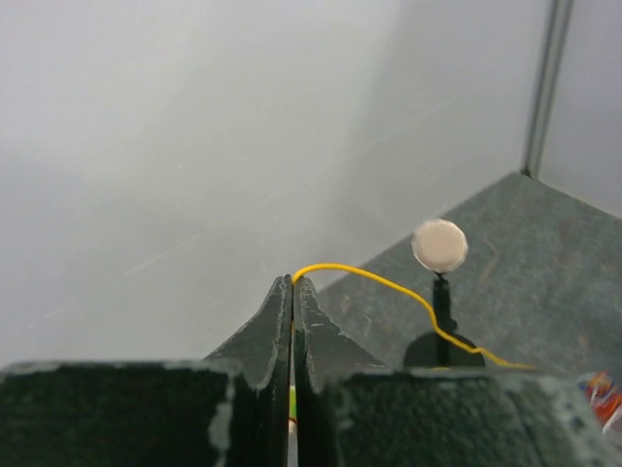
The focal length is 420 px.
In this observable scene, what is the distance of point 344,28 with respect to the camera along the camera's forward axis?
550 millimetres

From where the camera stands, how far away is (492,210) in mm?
847

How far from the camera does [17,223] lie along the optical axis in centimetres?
45.7

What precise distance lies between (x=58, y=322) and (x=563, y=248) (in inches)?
31.88

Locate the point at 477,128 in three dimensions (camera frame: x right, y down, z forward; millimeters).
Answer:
(314, -198, 798)

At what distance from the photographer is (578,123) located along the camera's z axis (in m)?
0.804

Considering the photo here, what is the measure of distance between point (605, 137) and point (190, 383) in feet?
3.092

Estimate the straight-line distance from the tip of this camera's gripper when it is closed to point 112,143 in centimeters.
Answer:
40.7

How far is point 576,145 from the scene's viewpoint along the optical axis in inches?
32.70

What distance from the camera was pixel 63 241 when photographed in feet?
1.616

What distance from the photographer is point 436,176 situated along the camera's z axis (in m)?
0.804

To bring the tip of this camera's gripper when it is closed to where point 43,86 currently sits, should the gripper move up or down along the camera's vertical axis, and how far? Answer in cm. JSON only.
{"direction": "up", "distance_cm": 16.8}

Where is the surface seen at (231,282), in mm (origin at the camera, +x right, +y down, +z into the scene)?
(-127, 78, 666)

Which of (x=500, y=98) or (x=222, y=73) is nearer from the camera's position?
(x=222, y=73)

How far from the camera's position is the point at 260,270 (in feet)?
2.249

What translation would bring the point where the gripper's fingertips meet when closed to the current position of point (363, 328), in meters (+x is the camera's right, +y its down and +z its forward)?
(0.094, 0.138, 0.552)

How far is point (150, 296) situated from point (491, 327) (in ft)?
1.706

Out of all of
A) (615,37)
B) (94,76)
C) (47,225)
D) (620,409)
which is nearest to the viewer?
(94,76)

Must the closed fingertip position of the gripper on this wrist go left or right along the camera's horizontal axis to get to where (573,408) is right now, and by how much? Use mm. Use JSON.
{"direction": "right", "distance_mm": 27}

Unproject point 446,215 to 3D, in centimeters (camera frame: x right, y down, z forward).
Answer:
(27.6, -3.7, 86.2)

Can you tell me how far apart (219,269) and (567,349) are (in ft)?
1.721

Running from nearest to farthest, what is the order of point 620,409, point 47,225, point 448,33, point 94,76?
point 94,76 < point 47,225 < point 620,409 < point 448,33

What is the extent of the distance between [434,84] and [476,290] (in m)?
0.349

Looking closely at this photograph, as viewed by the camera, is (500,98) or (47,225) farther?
(500,98)

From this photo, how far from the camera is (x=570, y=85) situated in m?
0.784

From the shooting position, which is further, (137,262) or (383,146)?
(383,146)

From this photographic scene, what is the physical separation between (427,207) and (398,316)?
244 mm
